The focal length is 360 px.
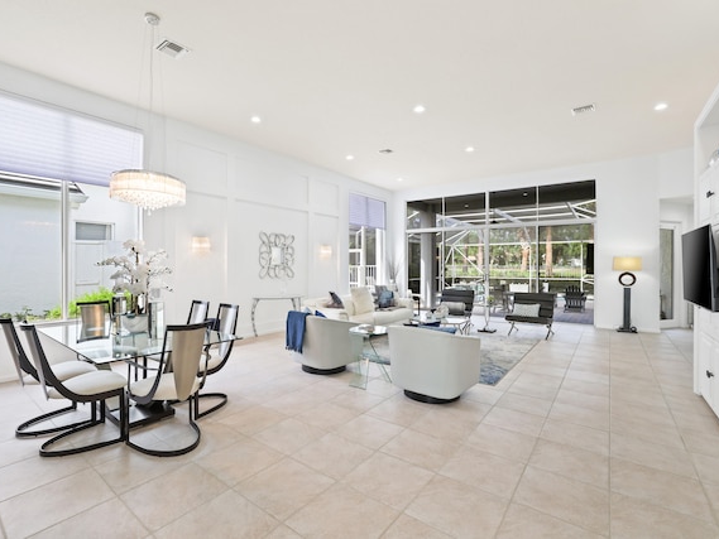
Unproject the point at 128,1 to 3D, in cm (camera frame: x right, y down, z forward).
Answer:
(-189, -219, 291)

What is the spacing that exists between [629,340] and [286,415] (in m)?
6.27

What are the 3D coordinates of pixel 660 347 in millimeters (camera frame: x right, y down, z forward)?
(4708, 1229, 5869)

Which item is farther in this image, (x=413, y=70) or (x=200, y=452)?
(x=413, y=70)

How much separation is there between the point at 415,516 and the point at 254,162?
603 cm

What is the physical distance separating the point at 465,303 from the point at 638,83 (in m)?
4.57

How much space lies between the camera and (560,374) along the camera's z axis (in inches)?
174

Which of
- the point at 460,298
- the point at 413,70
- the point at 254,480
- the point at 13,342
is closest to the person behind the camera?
the point at 254,480

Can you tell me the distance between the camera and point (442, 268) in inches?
387

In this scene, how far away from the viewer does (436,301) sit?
10.1 m

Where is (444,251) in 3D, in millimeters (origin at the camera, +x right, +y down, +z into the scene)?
(2242, -473, 9801)

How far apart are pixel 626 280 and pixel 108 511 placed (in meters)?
8.72

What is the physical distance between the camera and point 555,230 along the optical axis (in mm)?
8329

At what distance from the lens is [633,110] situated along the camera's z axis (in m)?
5.12

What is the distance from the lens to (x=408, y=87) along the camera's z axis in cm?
440

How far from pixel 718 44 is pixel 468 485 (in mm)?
4661

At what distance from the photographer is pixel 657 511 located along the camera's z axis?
197 centimetres

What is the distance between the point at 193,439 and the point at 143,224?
11.4 ft

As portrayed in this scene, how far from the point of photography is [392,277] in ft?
33.1

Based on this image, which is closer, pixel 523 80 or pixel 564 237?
pixel 523 80

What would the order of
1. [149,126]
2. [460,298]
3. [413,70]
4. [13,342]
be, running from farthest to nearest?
[460,298]
[149,126]
[413,70]
[13,342]

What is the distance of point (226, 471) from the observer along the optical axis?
7.47ft

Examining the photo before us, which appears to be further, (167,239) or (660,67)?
(167,239)
